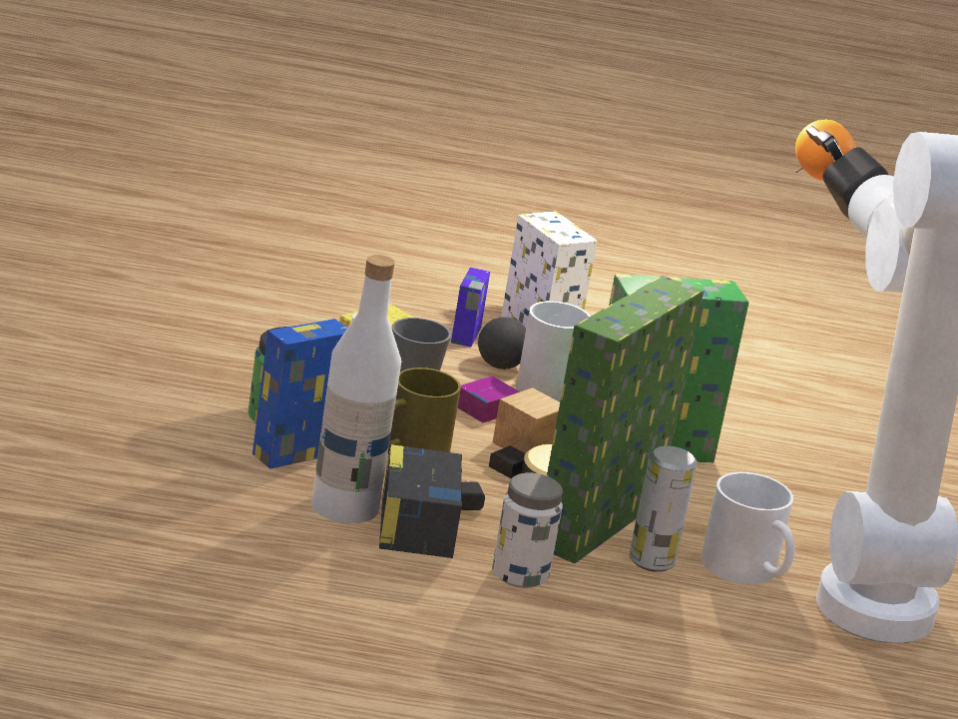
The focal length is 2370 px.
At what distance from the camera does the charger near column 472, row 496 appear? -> 8.8ft
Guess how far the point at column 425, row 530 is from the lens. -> 8.4ft
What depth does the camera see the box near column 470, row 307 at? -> 10.0ft
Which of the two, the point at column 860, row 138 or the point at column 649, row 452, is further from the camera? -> The point at column 860, row 138
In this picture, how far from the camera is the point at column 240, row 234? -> 10.8ft
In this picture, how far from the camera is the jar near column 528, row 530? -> 8.2ft
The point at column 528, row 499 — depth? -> 8.2ft
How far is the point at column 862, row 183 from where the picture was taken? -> 9.0ft
